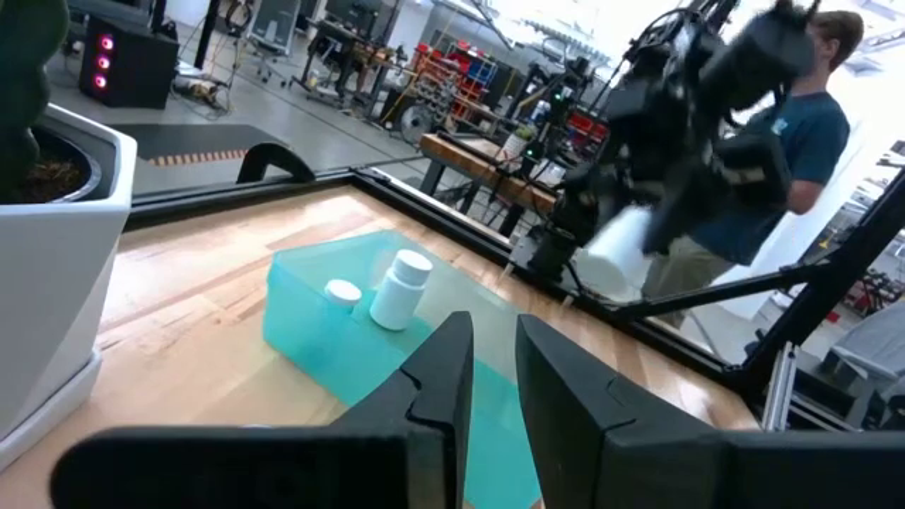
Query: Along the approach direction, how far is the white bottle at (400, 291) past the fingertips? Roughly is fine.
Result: Around 30 centimetres forward.
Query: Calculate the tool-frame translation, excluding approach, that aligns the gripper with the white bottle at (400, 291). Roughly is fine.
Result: Go 6 centimetres to the left and 12 centimetres down.
